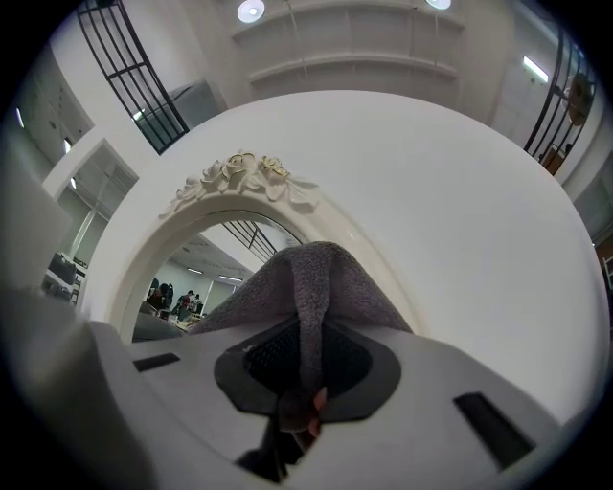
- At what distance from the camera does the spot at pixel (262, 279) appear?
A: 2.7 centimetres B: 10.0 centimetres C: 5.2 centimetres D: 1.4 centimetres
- B
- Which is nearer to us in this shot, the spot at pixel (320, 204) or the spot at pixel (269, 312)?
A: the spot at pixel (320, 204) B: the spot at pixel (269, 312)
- B
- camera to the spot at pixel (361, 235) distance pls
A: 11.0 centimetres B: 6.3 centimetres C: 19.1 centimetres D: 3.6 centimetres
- A
